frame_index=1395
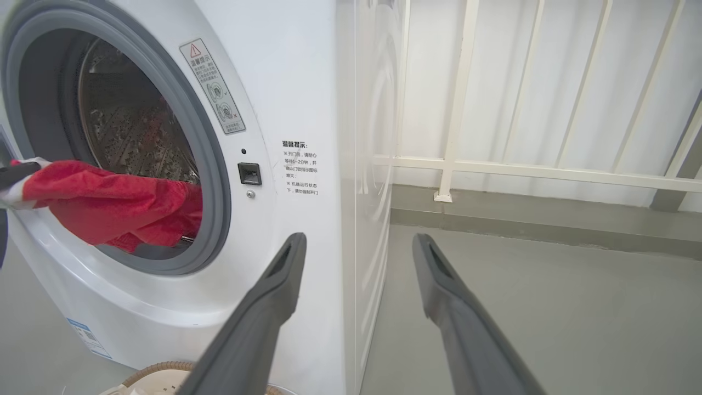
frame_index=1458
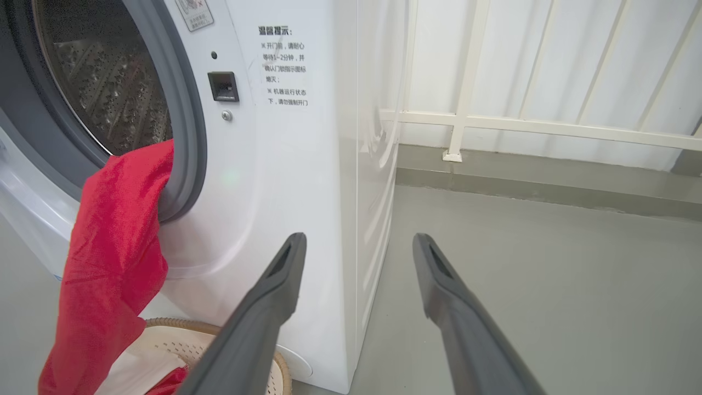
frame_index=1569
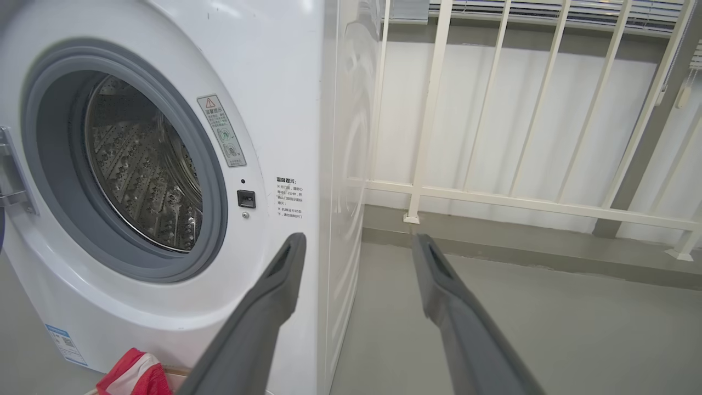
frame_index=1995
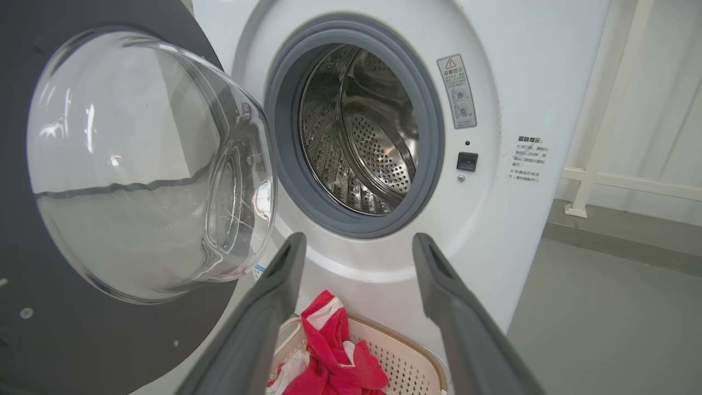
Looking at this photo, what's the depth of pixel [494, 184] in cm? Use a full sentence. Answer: From where the picture was taken, pixel [494, 184] is about 31.0 centimetres away.
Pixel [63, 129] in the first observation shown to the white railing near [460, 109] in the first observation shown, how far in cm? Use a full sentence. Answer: The distance separating pixel [63, 129] in the first observation shown and the white railing near [460, 109] in the first observation shown is roughly 104.7 centimetres.
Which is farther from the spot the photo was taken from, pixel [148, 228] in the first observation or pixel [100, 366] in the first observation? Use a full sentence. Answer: Looking at pixel [148, 228] in the first observation and pixel [100, 366] in the first observation, the one further back is pixel [100, 366] in the first observation.
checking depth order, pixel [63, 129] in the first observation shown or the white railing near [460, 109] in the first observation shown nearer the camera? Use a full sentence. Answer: Comparing how far pixel [63, 129] in the first observation shown and the white railing near [460, 109] in the first observation shown are from the camera, the nearer is pixel [63, 129] in the first observation shown.
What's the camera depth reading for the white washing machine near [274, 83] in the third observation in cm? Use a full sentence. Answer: The range from the camera to the white washing machine near [274, 83] in the third observation is 25.9 centimetres.
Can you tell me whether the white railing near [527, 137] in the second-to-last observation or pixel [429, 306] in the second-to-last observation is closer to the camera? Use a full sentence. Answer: In the depth comparison of the white railing near [527, 137] in the second-to-last observation and pixel [429, 306] in the second-to-last observation, the closer one is pixel [429, 306] in the second-to-last observation.
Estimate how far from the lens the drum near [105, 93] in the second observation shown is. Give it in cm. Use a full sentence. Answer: In camera coordinates, the drum near [105, 93] in the second observation shown has a depth of 51.9 centimetres.
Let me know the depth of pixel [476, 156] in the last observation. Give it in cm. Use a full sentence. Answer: Pixel [476, 156] in the last observation sits 32.3 centimetres from the camera.
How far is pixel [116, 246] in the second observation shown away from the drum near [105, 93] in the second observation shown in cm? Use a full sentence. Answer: The drum near [105, 93] in the second observation shown lies at a distance from pixel [116, 246] in the second observation shown of about 44.5 centimetres.
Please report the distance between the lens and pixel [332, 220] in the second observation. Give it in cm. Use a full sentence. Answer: As far as I can tell, pixel [332, 220] in the second observation is 23.4 centimetres from the camera.
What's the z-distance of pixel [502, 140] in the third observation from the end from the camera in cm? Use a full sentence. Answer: As far as I can tell, pixel [502, 140] in the third observation from the end is 111.0 centimetres from the camera.
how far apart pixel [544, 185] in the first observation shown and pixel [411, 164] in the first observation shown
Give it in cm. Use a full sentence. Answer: The estimated distance from pixel [411, 164] in the first observation shown to pixel [544, 185] in the first observation shown is 59.5 centimetres.
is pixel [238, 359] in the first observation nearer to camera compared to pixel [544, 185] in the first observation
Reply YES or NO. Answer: YES.
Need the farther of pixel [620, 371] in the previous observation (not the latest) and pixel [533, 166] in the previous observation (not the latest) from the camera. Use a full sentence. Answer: Comparing pixel [533, 166] in the previous observation (not the latest) and pixel [620, 371] in the previous observation (not the latest), the more distant object is pixel [533, 166] in the previous observation (not the latest).
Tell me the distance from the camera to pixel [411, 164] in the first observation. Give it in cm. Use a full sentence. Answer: The range from the camera to pixel [411, 164] in the first observation is 113.8 centimetres.
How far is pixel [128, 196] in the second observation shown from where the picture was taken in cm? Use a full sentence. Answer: Pixel [128, 196] in the second observation shown is at a depth of 28.4 centimetres.
